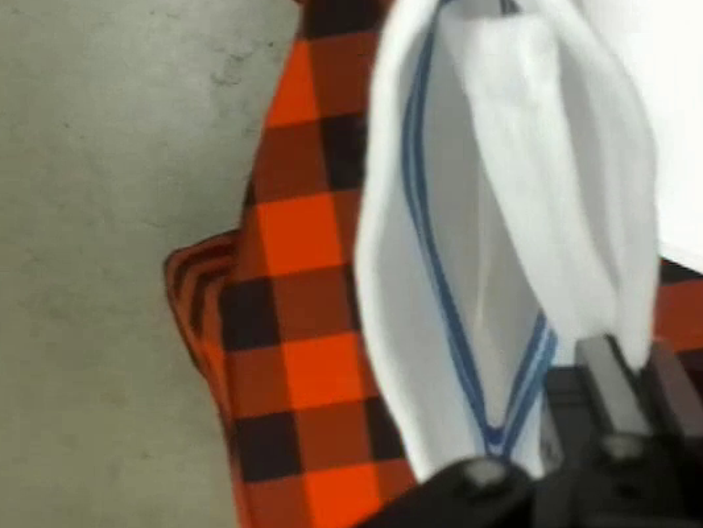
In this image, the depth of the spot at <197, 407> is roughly 133.9 cm.
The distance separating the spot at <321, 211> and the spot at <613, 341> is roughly 37.2 cm.
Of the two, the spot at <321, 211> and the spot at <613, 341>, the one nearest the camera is the spot at <613, 341>.
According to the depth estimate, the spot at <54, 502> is 137.9 cm from the camera.
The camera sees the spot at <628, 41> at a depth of 49.3 cm.
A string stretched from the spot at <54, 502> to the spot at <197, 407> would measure 24.6 cm.
